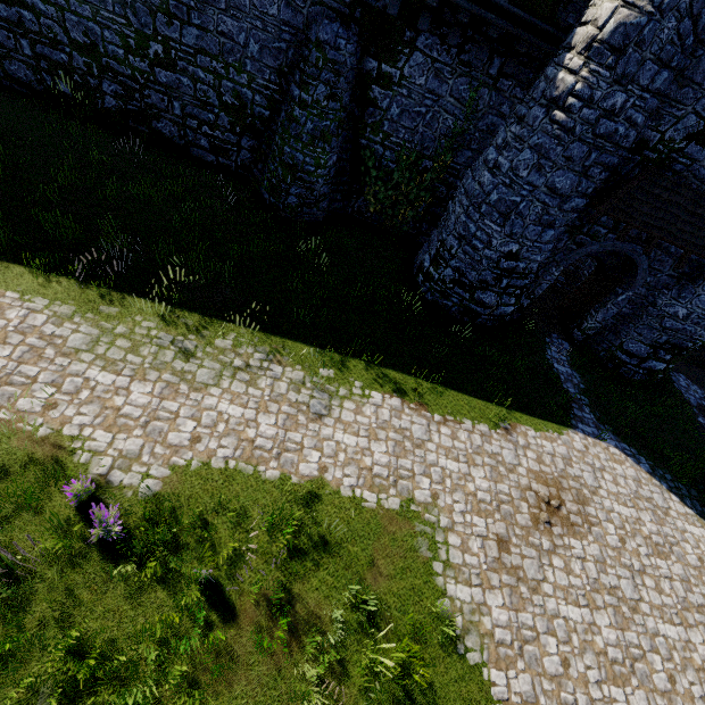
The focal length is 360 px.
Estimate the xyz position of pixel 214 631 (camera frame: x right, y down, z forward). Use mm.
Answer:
(-2220, 4487, 5792)

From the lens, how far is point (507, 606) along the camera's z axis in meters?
7.54

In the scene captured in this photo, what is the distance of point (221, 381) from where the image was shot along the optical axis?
8.70 metres

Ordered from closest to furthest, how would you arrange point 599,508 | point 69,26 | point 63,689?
point 63,689, point 599,508, point 69,26

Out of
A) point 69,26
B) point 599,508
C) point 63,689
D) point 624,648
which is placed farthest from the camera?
point 69,26

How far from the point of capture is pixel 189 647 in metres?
5.40

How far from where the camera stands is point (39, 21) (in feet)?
39.7

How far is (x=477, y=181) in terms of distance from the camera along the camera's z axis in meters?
11.8

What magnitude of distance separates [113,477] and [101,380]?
2.23 meters

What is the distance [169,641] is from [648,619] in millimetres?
10337

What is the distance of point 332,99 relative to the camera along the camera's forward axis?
11.9 metres

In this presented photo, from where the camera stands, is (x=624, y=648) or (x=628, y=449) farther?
(x=628, y=449)

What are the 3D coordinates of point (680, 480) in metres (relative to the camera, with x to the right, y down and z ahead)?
(11.18, 4.38, 12.28)

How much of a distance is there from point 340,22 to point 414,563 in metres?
15.1

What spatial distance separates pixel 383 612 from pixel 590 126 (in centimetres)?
1240

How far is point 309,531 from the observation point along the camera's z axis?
7184 millimetres

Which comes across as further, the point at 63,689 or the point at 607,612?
the point at 607,612

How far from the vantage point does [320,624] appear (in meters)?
6.30

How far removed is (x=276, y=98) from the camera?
13007 mm

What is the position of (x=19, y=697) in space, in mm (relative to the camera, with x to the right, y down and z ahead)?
(-4387, 4555, 4760)

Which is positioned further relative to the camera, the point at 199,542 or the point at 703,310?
the point at 703,310

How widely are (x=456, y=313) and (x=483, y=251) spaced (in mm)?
2543

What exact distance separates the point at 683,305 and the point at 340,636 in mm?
15717
